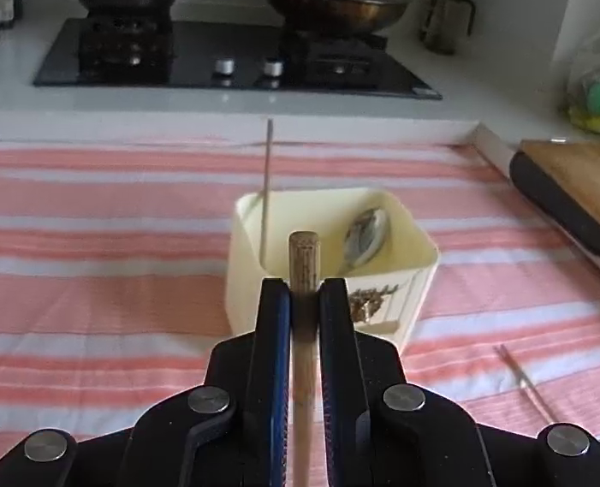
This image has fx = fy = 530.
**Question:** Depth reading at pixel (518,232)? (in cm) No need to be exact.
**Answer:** It's 73 cm away.

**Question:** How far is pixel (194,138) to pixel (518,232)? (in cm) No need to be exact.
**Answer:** It comes to 51 cm.

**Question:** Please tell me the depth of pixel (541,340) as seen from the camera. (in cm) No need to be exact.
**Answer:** About 55 cm.

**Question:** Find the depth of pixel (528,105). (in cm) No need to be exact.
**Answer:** Approximately 105 cm.

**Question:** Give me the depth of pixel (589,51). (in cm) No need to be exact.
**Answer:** Its depth is about 97 cm.

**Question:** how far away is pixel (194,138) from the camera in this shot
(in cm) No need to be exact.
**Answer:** 78 cm, roughly.

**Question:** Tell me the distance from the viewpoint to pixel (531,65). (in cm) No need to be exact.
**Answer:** 106 cm.

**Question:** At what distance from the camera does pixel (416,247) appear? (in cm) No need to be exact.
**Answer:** Its depth is about 48 cm.

